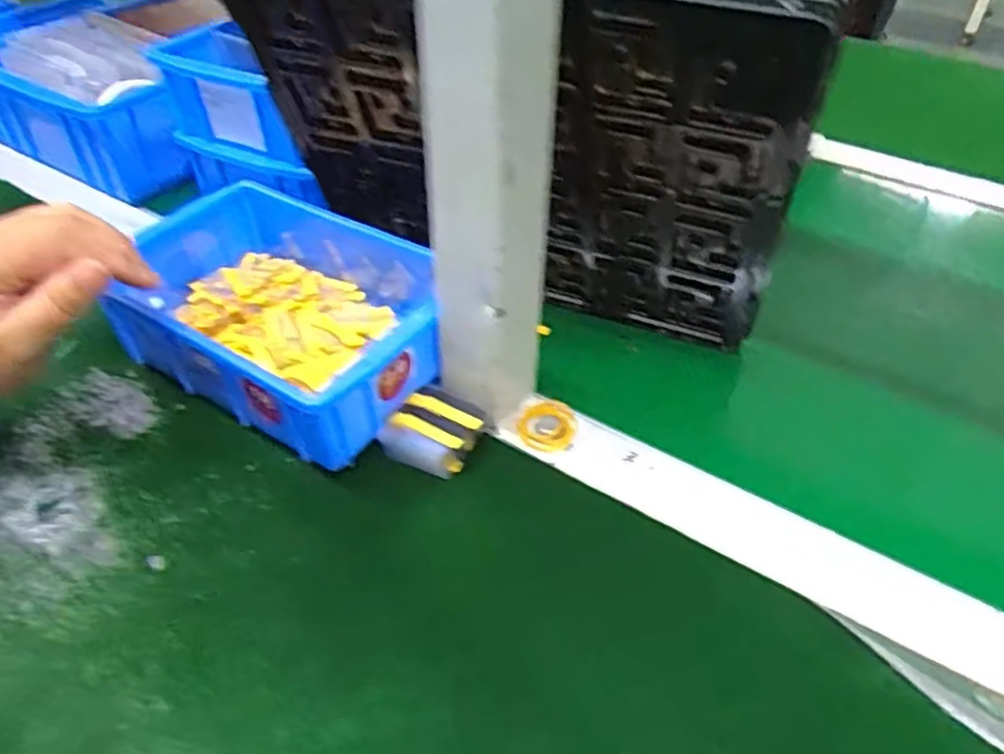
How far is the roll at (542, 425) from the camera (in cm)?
42.0
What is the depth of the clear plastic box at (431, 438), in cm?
40.7
